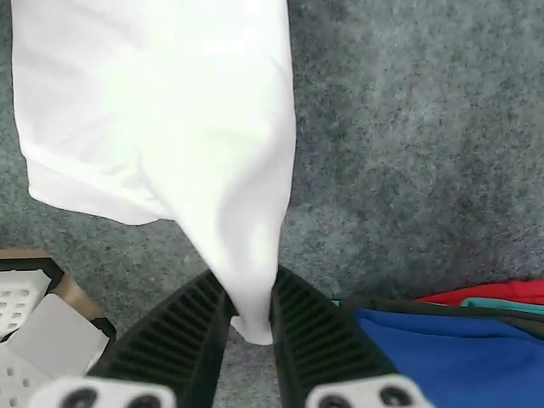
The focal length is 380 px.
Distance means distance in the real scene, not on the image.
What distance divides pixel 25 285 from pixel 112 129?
0.394ft

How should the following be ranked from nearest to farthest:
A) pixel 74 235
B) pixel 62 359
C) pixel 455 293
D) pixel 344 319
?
pixel 344 319, pixel 62 359, pixel 74 235, pixel 455 293

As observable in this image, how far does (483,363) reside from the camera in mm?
208

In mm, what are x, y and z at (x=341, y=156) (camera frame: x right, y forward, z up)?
(36, 225, 28)

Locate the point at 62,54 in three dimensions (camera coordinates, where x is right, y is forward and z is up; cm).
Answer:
(-9.8, 17.4, 6.8)

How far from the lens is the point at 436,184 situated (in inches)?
9.29

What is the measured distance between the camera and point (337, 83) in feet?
0.69

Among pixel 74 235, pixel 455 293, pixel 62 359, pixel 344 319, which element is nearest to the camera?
pixel 344 319

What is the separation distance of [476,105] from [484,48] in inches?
1.19

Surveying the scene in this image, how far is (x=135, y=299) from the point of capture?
0.824ft

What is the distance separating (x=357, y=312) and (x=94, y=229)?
161mm

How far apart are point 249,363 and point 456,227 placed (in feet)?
0.56

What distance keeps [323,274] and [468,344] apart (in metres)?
0.09

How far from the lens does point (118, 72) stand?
173 millimetres

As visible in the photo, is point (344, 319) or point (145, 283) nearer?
point (344, 319)

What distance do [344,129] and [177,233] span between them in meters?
0.12

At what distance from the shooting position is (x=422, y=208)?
0.24m

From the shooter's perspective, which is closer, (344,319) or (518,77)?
(344,319)

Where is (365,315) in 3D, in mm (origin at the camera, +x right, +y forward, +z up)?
(45, 205, -59)

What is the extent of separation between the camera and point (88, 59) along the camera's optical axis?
174 mm

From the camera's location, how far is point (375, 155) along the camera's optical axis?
0.742 feet

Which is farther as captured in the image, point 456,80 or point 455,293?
point 455,293

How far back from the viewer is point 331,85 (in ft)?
0.69
